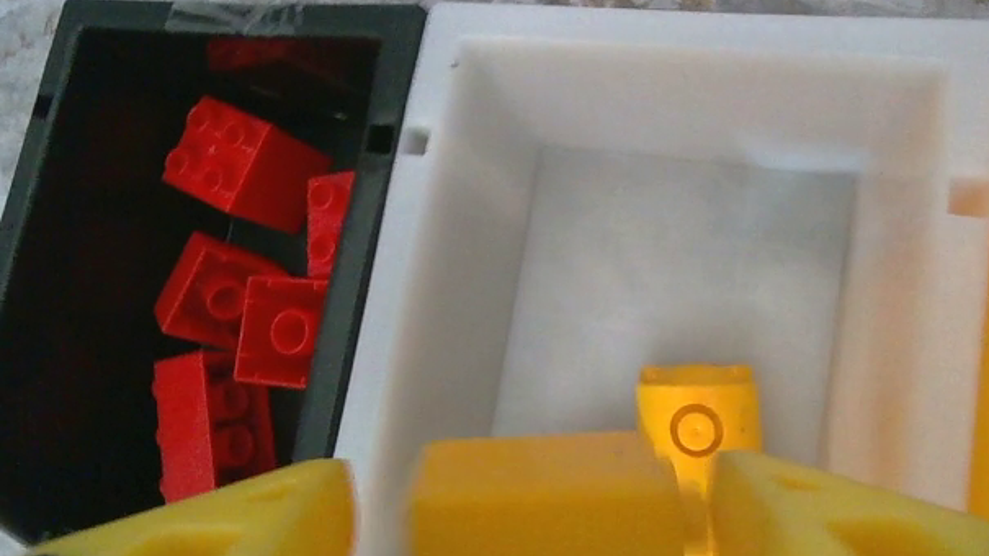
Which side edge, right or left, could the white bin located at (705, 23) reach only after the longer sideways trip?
Left.

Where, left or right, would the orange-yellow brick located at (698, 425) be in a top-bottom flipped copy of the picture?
Right.

